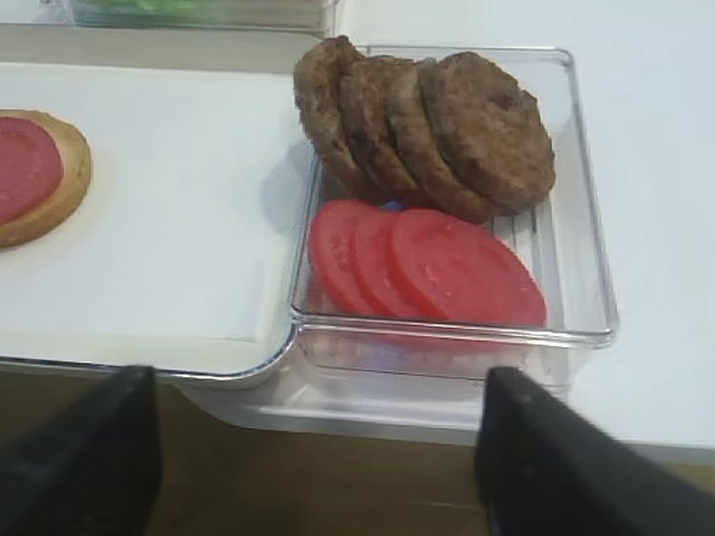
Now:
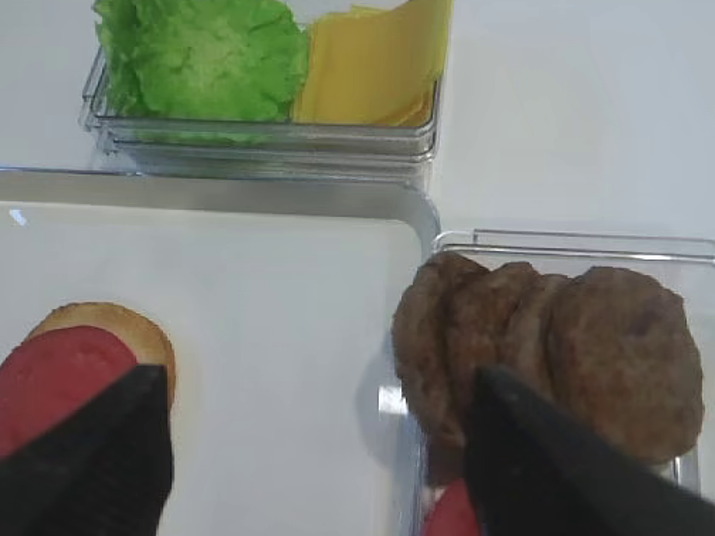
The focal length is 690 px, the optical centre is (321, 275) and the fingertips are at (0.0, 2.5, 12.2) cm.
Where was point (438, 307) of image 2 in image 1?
[334, 65]
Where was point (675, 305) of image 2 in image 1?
[530, 101]
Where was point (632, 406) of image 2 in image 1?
[493, 144]
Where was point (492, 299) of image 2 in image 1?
[378, 67]
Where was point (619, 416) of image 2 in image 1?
[481, 141]
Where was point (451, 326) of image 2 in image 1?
[344, 75]
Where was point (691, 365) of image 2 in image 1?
[544, 145]
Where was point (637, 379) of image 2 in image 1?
[499, 133]
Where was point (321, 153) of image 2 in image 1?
[239, 11]
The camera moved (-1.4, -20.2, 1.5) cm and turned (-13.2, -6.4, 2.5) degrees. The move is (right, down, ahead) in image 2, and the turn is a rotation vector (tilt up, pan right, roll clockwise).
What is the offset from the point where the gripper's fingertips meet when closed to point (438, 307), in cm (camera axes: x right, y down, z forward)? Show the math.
Match in image 1: (334, 65)
Lens distortion: small
Corrected for the turn = (334, 65) rotated by (13.2, 6.4, -2.5) degrees = (403, -130)
Disparity in y = -130 - 307 = -437 px
Pixels from centre = -130 - 275 = -405 px
Depth = (focal length * move down - pixels from centre * move ahead) / disparity = (690 * (-20.2) - (-405) * 1.5) / (-437) = (-13938 - (-607.5)) / (-437) = -13330.5 / (-437) = 30.5 cm
Right of the camera = (x - centre x) * depth / focal length = (438 - 321) * 30.5 / 690 = 5.2 cm
Down from the camera = (y - centre y) * depth / focal length = (307 - 275) * 30.5 / 690 = 1.4 cm
From the fingertips = (right, down, depth) - fingertips = (5.2, 1.4, 30.5) - (0.0, 2.5, 12.2) = (5.2, -1.1, 18.3) cm
Between the fingers? no
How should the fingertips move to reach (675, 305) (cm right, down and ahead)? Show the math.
Match in image 1: (530, 101)
Lens distortion: small
Corrected for the turn = (530, 101) rotated by (13.2, 6.4, -2.5) degrees = (630, -107)
Disparity in y = -107 - 305 = -412 px
Pixels from centre = -107 - 275 = -382 px
Depth = (focal length * move down - pixels from centre * move ahead) / disparity = (690 * (-20.2) - (-382) * 1.5) / (-412) = (-13938 - (-573)) / (-412) = -13365 / (-412) = 32.4 cm
Right of the camera: about 16.5 cm
Down from the camera: about 1.4 cm
From the fingertips = (right, down, depth) - fingertips = (16.5, 1.4, 32.4) - (0.0, 2.5, 12.2) = (16.5, -1.1, 20.2) cm
Between the fingers? no
